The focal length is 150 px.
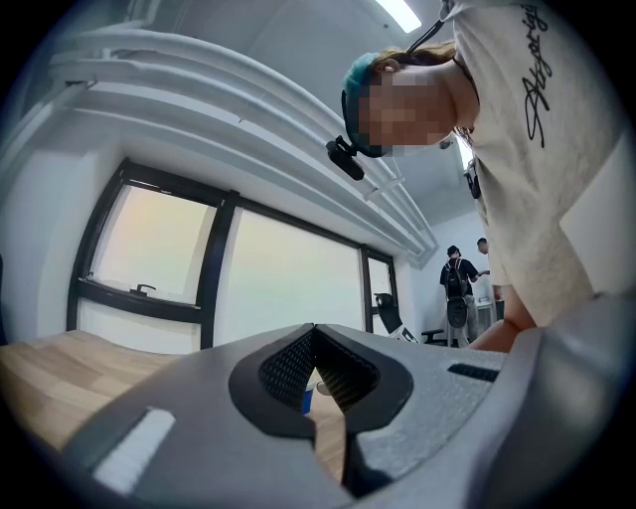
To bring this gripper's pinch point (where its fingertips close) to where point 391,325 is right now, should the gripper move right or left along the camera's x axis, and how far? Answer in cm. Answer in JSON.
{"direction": "right", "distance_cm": 70.4}

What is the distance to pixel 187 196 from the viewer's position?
834 millimetres

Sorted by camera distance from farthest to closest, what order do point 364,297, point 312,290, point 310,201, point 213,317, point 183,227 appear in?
point 364,297 > point 312,290 > point 310,201 > point 183,227 > point 213,317

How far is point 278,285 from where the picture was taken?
46.32 inches

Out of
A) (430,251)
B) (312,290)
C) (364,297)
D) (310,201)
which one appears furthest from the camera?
(430,251)

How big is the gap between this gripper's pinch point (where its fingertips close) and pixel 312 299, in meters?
1.29

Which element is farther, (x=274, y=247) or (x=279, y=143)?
(x=274, y=247)

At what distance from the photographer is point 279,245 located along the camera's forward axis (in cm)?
128.4

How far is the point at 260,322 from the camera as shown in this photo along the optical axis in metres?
1.00

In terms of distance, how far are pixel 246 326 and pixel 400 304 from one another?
235.6 cm

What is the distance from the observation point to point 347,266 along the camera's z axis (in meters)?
1.77

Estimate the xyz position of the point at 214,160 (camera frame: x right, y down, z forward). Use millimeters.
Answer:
(-628, -560, 749)

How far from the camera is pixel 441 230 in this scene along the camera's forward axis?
2.62 metres

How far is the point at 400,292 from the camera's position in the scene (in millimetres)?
2288

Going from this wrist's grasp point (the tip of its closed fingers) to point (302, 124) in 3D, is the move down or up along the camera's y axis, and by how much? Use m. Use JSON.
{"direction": "up", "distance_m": 0.869}

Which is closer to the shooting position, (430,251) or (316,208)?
(316,208)

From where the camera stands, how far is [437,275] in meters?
2.51

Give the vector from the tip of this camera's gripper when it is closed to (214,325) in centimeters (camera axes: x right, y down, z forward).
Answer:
(-65.9, 43.3, 69.3)

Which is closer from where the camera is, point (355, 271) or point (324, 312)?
point (324, 312)

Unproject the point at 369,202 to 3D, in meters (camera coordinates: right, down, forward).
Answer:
(0.589, -0.525, 1.545)

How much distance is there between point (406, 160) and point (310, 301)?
9.071ft

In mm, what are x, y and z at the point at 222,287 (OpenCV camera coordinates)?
(-630, 255, 909)

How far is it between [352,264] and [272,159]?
1433 mm

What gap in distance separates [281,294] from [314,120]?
4.119ft

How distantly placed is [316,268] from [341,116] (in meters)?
2.04

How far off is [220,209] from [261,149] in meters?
0.53

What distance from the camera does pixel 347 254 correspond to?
1831 millimetres
